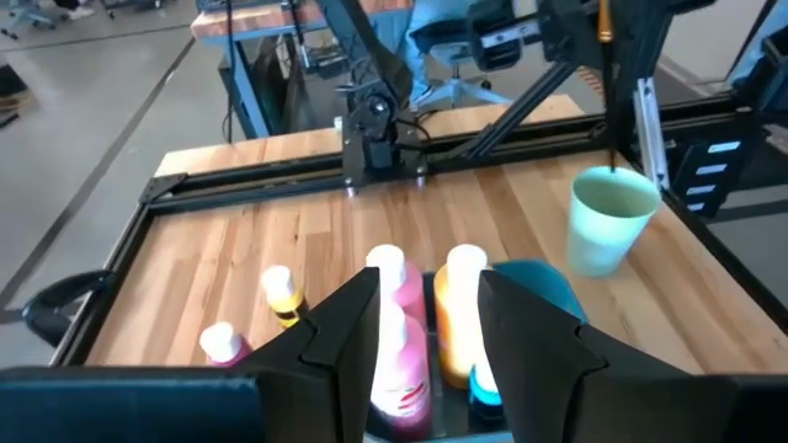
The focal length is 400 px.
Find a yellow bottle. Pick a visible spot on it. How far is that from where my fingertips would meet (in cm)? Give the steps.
Where the fingertips would meet: pixel (433, 294), depth ≈ 11.0 cm
Yellow bottle: pixel (286, 299), depth ≈ 37.8 cm
Ahead = object depth − fingertip depth = 37.8 − 11.0 = 26.8 cm
Right of the fingertips ≈ -11.5 cm
Down from the fingertips ≈ 5.2 cm
Straight-line distance = √(ahead² + right² + down²) = √(26.8² + (-11.5)² + 5.2²) = 29.6 cm
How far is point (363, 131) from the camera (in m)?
0.558
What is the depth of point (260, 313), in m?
0.464
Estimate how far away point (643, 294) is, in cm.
42.7
